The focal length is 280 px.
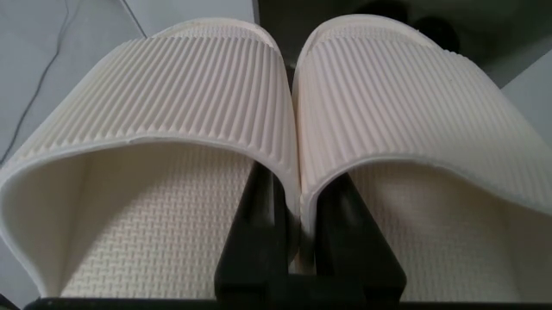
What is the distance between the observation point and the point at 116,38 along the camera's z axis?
1.094 m

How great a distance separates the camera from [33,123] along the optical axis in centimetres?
99.8
